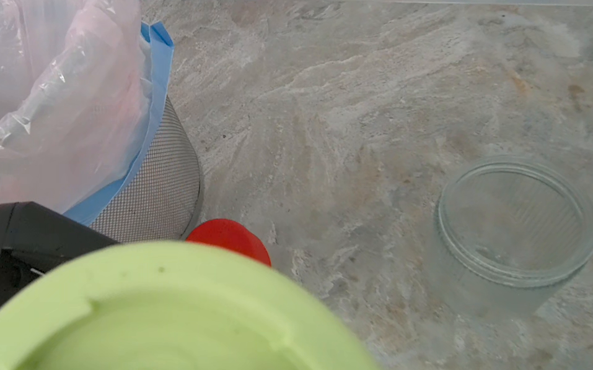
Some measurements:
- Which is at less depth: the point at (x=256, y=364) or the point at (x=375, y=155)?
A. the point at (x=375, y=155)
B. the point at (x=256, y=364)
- B. the point at (x=256, y=364)
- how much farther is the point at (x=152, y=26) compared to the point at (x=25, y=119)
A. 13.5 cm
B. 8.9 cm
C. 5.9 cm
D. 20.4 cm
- A. 13.5 cm
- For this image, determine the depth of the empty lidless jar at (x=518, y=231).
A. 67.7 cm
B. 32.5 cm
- B. 32.5 cm
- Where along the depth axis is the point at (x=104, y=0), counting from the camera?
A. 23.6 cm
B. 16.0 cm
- A. 23.6 cm
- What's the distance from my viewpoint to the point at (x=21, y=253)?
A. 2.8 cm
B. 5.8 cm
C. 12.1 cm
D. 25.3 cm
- C. 12.1 cm
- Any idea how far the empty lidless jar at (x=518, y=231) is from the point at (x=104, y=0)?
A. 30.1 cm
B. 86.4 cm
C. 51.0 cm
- A. 30.1 cm
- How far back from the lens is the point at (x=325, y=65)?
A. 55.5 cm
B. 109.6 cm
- A. 55.5 cm
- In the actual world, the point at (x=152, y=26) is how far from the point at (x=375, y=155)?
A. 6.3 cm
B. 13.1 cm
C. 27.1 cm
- C. 27.1 cm
